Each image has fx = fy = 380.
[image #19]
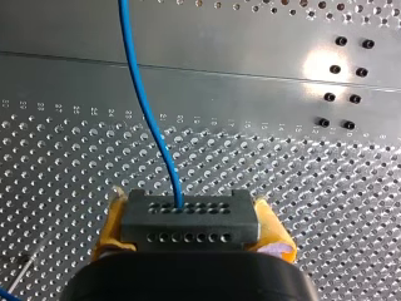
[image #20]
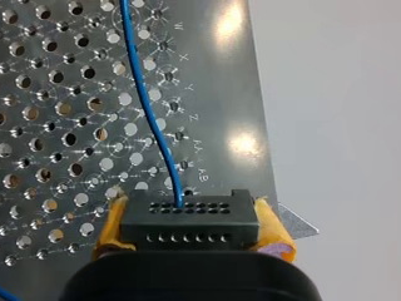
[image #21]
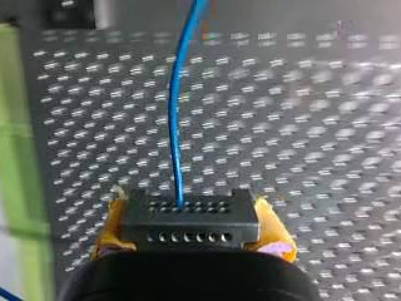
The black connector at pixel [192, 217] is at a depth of 109 mm.
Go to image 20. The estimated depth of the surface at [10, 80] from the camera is 232 mm.
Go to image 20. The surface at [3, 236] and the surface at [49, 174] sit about 48 mm from each other.
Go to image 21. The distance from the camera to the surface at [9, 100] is 344 mm.
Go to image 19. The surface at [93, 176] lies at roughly 453 mm from the camera.
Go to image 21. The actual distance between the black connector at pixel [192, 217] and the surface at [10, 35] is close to 293 mm.
